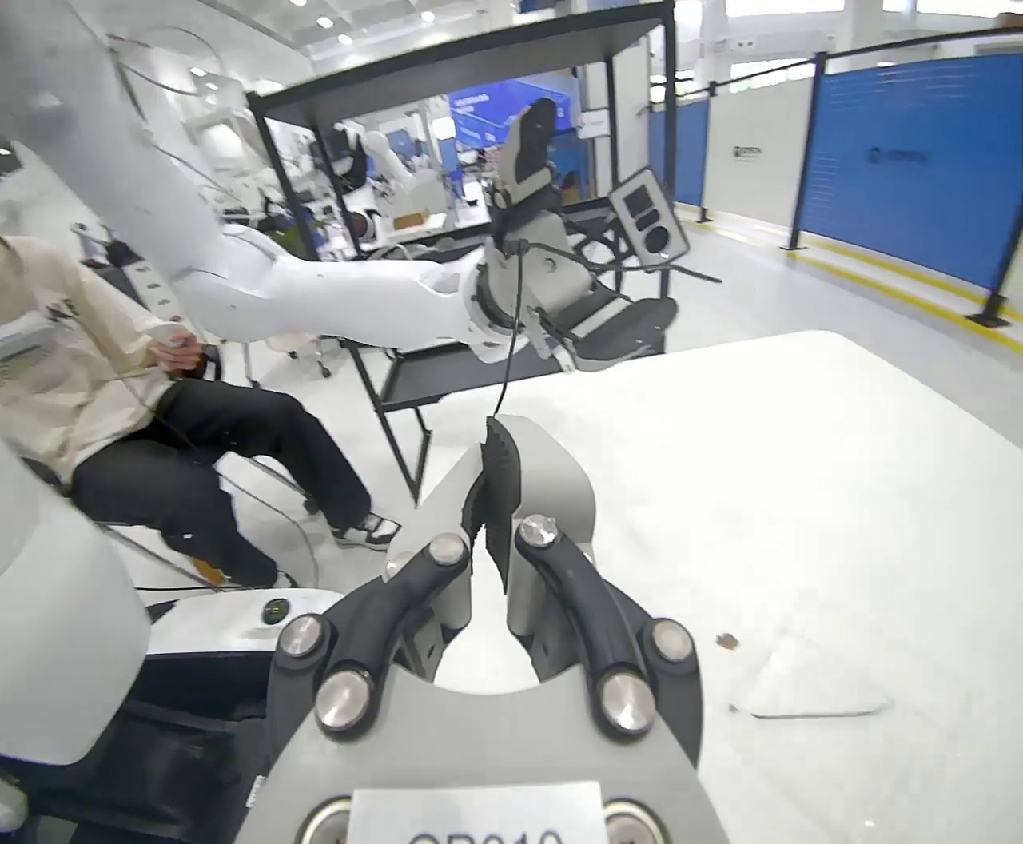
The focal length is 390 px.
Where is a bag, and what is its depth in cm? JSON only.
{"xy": [815, 686], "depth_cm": 22.3}
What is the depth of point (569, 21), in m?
0.567
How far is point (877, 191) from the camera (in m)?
1.398
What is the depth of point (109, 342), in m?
0.668
